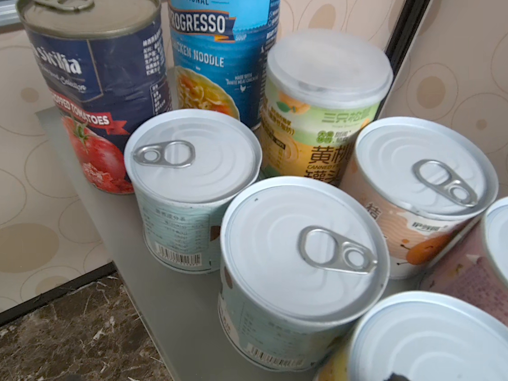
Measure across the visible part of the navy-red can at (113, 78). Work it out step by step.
Actual span ≈ 7.2 cm
Opposite edges: (54, 102), (165, 58)
Span in pixels = √((165 - 54)² + (102 - 58)²) = 119 px
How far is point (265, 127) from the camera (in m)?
0.212
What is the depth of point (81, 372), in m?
0.478
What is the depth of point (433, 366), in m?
0.107
